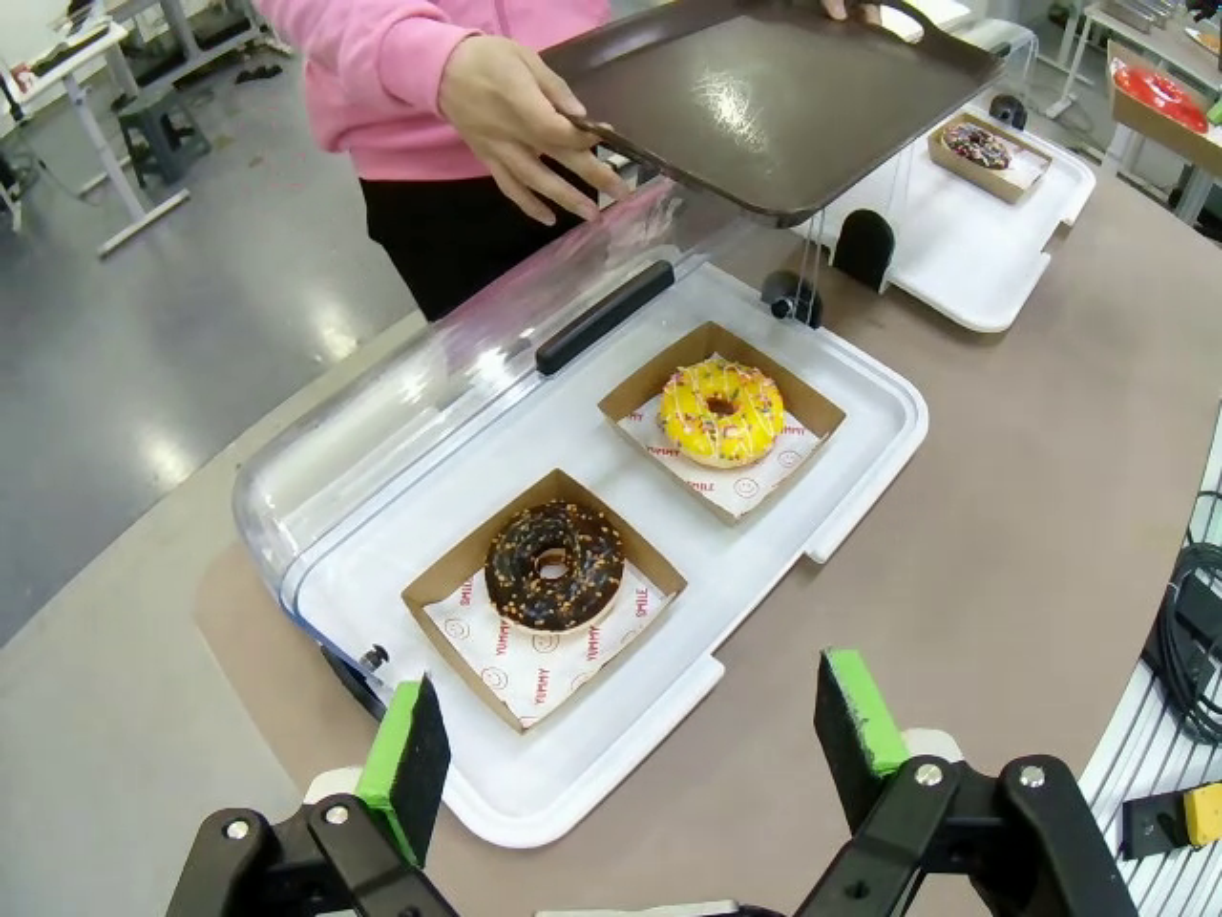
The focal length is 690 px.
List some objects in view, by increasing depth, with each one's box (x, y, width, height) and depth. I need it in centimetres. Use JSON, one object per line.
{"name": "clear plastic lid", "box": [233, 178, 519, 435], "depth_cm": 32.7}
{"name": "white plastic tray", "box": [286, 267, 642, 579], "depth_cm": 39.6}
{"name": "chocolate donut", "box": [485, 501, 139, 131], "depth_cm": 45.8}
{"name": "brown cardboard box", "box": [403, 470, 284, 262], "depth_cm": 46.4}
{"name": "yellow frosted donut", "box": [661, 357, 124, 111], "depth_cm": 51.8}
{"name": "brown cardboard box", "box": [598, 323, 248, 200], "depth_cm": 52.5}
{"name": "white plastic tray", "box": [823, 134, 273, 198], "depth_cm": 63.7}
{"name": "brown cardboard box", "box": [928, 113, 122, 91], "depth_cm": 68.7}
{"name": "chocolate donut", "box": [943, 124, 67, 46], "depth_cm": 71.1}
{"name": "black stool", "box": [118, 90, 94, 97], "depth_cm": 236.1}

